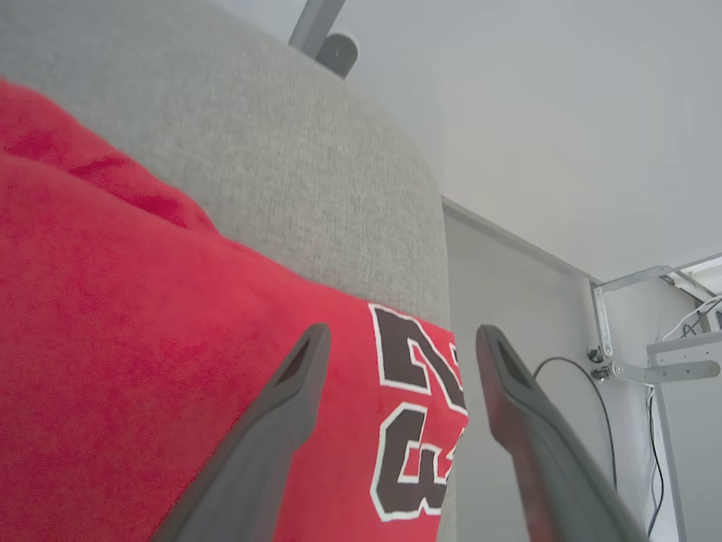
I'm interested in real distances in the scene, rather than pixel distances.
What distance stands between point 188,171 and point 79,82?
0.06m

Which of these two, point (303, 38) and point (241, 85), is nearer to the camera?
point (241, 85)

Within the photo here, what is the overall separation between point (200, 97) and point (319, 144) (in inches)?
2.97

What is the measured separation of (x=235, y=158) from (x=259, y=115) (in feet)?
0.14

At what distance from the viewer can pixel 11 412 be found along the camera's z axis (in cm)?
12.3

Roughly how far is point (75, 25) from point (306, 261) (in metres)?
0.16

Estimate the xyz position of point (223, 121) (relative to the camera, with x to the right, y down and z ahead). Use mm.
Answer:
(-78, -85, 218)

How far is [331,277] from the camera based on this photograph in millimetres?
222

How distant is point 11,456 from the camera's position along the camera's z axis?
122 mm

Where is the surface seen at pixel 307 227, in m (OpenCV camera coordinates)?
(-0.032, -0.026, 0.225)

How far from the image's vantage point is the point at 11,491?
12.1 centimetres

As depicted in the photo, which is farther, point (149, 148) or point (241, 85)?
point (241, 85)

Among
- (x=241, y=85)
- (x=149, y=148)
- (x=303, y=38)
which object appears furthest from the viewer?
(x=303, y=38)

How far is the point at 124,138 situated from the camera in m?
0.18

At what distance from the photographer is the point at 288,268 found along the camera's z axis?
206 mm

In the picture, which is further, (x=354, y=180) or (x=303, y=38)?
(x=303, y=38)

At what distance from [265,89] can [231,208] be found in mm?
100

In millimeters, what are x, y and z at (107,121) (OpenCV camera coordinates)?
(-118, -70, 180)

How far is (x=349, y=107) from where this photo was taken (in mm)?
293

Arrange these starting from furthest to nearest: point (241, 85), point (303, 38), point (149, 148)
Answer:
1. point (303, 38)
2. point (241, 85)
3. point (149, 148)

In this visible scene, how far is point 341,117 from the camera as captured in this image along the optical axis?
282mm

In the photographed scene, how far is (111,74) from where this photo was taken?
0.19 m

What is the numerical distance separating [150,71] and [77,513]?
20.2 centimetres
